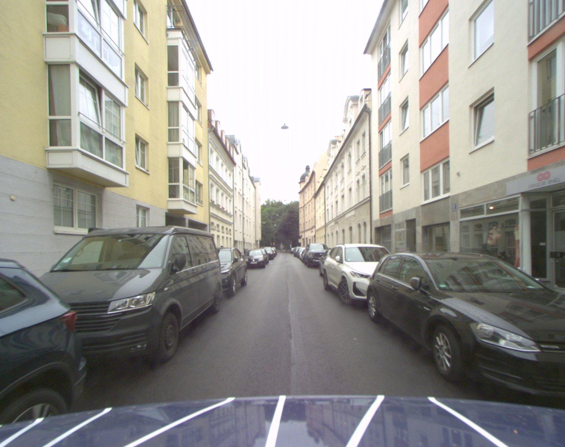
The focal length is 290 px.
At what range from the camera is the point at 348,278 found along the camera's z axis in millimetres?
7277

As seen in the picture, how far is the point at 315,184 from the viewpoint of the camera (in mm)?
60017

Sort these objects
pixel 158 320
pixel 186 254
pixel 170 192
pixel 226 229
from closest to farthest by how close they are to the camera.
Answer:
pixel 158 320
pixel 186 254
pixel 170 192
pixel 226 229

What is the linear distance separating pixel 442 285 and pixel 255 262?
56.1 ft

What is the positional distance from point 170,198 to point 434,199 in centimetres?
1181

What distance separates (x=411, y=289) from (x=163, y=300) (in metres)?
3.96

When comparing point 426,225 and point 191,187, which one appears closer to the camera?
point 426,225

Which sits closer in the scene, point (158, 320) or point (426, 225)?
point (158, 320)

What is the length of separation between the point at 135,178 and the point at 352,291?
907cm

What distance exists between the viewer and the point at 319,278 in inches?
565

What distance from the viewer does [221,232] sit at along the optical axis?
2550 cm

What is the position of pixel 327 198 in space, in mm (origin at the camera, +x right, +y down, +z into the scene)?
(6412, -3431, 41431)

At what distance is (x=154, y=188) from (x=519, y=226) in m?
13.1

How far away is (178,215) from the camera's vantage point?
15415mm

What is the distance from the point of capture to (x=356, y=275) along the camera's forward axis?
23.2 feet

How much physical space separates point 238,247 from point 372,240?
64.1ft

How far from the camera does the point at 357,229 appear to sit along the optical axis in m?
24.0

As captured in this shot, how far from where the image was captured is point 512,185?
24.7 feet

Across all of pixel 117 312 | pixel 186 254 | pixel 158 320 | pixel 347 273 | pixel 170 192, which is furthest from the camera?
pixel 170 192

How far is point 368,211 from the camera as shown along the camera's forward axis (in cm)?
2084

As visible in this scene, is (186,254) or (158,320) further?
(186,254)

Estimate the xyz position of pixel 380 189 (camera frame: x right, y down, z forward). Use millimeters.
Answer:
(6075, -2078, 18350)

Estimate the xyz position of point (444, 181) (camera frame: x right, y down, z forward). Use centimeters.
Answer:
(606, -154, 1106)
